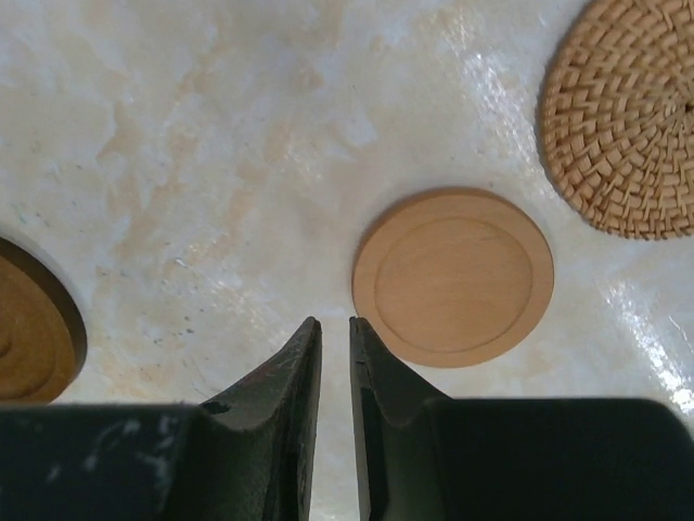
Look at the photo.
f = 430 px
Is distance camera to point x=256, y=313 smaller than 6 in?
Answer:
No
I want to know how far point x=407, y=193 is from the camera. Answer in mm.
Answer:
Looks like 181 mm.
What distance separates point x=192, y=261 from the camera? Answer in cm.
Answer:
Maybe 20.2 cm.
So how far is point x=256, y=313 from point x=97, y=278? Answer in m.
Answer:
About 0.081 m, straight-line.
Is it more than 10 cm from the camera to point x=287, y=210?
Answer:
Yes
